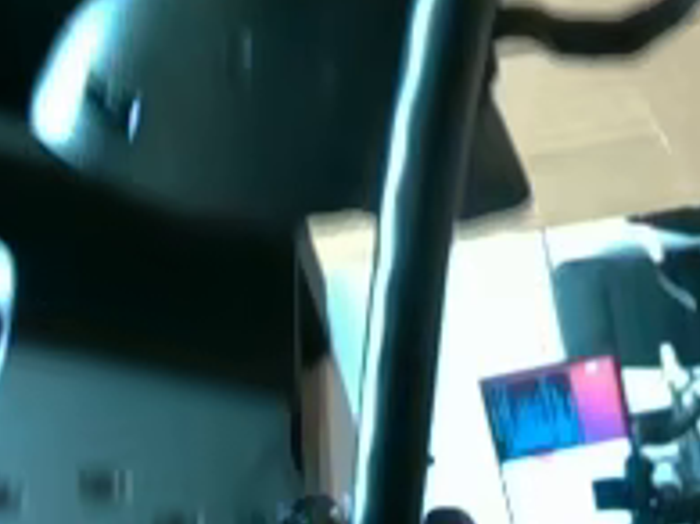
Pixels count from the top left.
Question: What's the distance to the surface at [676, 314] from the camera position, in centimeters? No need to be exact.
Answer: Around 314 cm.

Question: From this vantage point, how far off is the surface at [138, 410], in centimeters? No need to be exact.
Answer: It's 14 cm away.

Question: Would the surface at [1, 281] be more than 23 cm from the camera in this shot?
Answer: no

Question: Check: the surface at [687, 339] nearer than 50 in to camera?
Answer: no

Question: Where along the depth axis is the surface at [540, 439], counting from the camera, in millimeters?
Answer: That's 2873 mm.

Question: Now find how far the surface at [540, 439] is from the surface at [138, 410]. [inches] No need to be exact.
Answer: roughly 110 in

